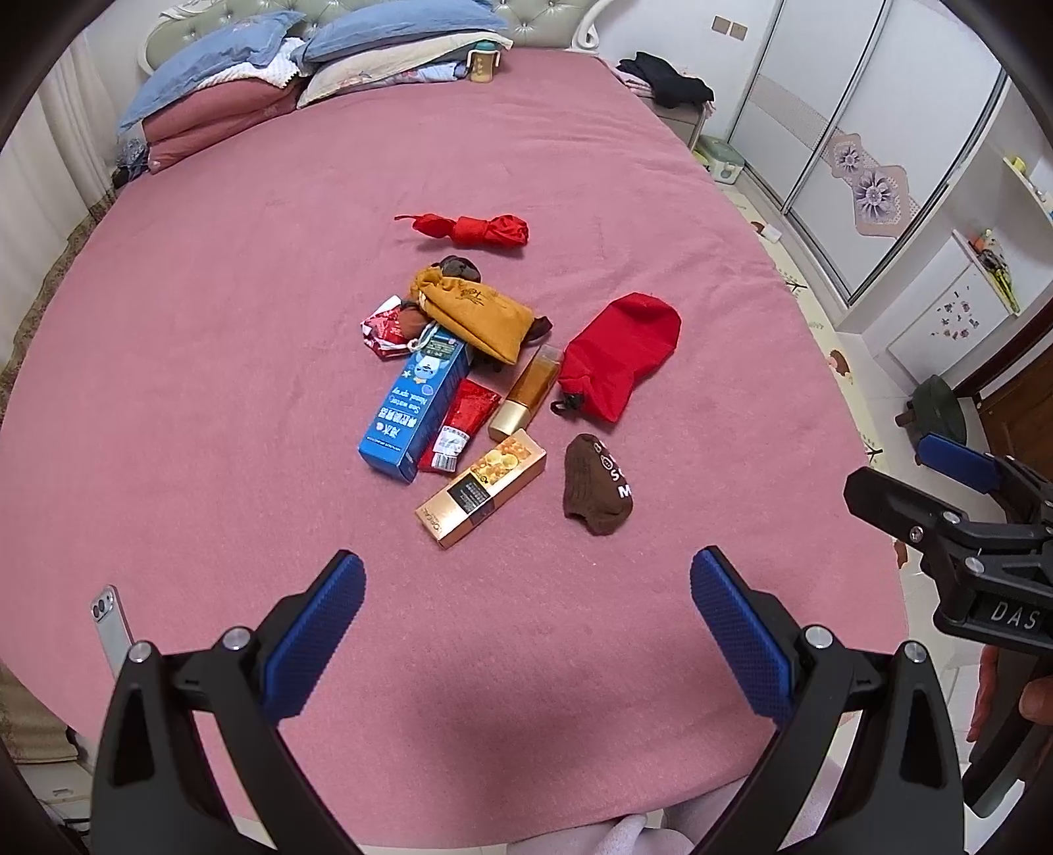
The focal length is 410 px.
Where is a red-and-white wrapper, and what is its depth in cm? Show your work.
Location: (473, 405)
Endpoints: (439, 471), (483, 386)
Apparent span = √((483 - 439)² + (471 - 386)²) = 96 px
Real span ≈ 9.7 cm
Distance from the camera = focal length × real span / apparent span = 410 × 9.7 / 96 = 41.4 cm
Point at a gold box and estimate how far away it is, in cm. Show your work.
Location: (513, 464)
Endpoints: (429, 532), (537, 444)
Apparent span = √((537 - 429)² + (532 - 444)²) = 139 px
Real span ≈ 12.4 cm
Distance from the camera = focal length × real span / apparent span = 410 × 12.4 / 139 = 36.6 cm
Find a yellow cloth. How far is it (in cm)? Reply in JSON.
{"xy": [477, 313], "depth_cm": 38.2}
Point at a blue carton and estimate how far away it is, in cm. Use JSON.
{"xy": [407, 423], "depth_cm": 35.8}
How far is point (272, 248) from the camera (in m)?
0.509
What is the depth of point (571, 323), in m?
0.475
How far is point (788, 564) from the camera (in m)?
0.369
